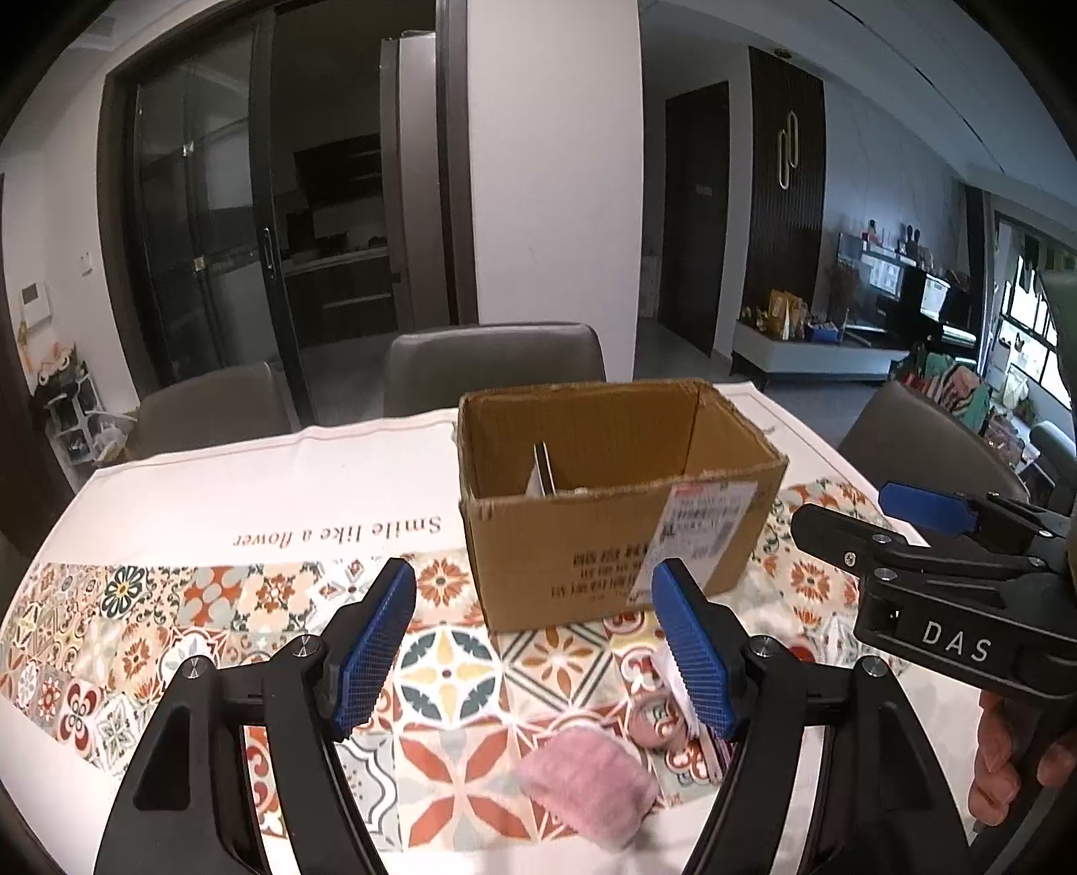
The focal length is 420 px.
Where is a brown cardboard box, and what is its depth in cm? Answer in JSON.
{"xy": [641, 457], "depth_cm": 41.6}
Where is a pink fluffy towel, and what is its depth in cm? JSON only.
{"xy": [581, 776], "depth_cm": 18.4}
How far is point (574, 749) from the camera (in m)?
0.204
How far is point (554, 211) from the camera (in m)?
1.196
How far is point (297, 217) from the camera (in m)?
2.679
